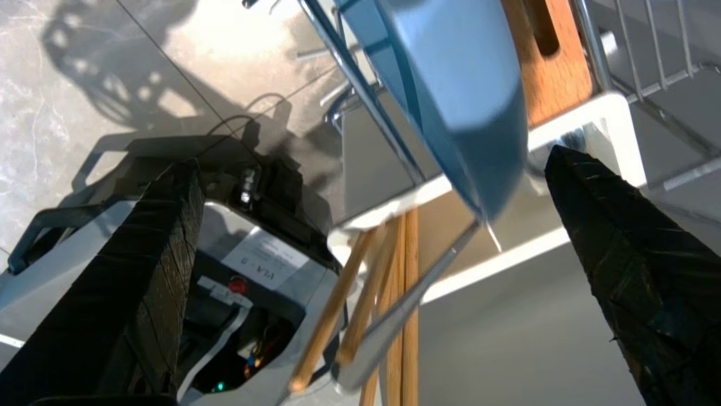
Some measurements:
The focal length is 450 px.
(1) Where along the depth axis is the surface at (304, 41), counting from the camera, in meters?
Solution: 0.761 m
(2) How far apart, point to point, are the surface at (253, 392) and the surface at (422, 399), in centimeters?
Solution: 73.2 cm
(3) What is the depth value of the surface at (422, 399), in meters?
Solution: 0.255 m
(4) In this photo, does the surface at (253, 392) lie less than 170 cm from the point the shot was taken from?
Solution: Yes
